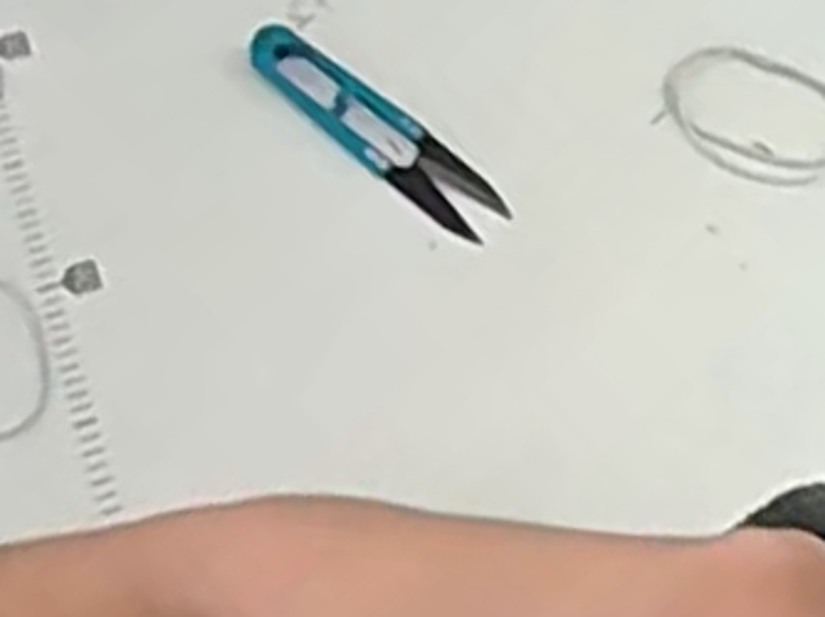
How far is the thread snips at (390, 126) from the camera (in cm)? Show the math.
Edge pixels: (271, 24), (510, 221)
Actual span ~ 10.4 cm
Apparent span = sqrt((510 - 271)**2 + (221 - 24)**2) = 310 px
Focal length ~ 1650 px
Depth = focal length * actual span / apparent span = 1650 * 10.4 / 310 = 55.4 cm
